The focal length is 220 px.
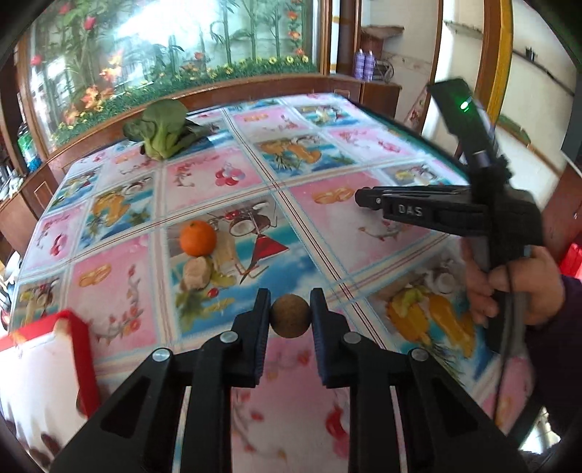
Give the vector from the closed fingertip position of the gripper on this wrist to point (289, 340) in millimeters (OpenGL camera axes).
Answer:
(1, -36, -15)

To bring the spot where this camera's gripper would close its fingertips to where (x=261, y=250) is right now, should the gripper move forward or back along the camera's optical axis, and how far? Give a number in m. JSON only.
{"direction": "forward", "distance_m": 0.068}

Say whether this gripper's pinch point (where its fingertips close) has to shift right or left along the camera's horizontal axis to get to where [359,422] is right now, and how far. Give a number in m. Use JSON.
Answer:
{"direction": "right", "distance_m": 0.018}

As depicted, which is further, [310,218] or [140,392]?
[310,218]

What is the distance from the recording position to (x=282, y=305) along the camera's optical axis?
4.15 inches

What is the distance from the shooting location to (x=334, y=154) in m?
0.320

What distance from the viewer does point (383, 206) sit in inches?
5.78

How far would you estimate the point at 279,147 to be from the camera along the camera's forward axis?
33.2 centimetres

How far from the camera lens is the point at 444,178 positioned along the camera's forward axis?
0.299 m

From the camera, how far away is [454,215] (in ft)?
0.330

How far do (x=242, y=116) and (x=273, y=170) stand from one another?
24.0cm

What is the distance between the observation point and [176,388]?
0.056 meters

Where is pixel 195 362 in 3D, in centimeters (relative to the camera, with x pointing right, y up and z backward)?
(-3.3, -4.3, -6.6)

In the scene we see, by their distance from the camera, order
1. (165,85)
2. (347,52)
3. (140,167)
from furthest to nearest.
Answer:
(347,52)
(165,85)
(140,167)

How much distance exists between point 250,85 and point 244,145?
96.1 centimetres

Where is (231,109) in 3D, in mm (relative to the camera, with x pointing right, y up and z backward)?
(-133, 306, -451)

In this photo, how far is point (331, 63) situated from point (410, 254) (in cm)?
159.8

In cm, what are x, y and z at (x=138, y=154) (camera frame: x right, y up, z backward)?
(-30.1, 17.2, -35.2)

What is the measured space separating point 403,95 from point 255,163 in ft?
5.229

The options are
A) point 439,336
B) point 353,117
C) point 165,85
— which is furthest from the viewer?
point 165,85

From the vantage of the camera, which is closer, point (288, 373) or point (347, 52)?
point (288, 373)

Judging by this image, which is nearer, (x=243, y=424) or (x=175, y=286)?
(x=243, y=424)

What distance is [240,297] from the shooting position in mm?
168

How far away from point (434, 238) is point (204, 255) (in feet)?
0.779

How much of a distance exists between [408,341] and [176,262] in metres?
0.209

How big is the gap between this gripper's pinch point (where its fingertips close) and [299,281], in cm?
4.9

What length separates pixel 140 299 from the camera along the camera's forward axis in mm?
161
